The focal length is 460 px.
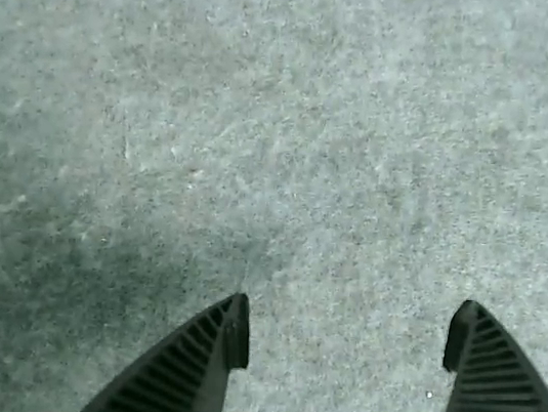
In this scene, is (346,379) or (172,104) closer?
(346,379)

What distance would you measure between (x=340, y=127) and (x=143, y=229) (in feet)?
0.333

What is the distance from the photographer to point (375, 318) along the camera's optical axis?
0.198 meters

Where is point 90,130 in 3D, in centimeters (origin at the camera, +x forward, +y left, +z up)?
(21.9, 8.5, 3.5)

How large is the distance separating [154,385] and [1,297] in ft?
0.481

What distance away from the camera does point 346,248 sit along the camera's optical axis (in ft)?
0.670

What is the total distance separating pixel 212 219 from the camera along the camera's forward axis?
0.208m

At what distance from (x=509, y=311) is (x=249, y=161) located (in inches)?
5.21

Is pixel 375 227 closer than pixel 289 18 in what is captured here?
Yes

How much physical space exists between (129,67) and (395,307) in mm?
168

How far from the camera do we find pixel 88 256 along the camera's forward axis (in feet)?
0.672

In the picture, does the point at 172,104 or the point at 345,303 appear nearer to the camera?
the point at 345,303

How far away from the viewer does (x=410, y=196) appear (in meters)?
0.209

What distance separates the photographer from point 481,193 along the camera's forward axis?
20.9 cm

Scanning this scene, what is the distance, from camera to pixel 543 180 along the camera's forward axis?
0.210 meters

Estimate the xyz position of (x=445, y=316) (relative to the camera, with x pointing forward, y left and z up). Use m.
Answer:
(0.197, -0.074, -0.048)

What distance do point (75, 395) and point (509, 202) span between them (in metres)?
0.206

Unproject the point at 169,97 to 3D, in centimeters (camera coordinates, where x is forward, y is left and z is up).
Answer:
(22.2, 5.0, 5.1)

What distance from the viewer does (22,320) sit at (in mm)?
200

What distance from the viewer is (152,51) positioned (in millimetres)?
228

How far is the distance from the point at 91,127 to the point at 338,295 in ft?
0.451
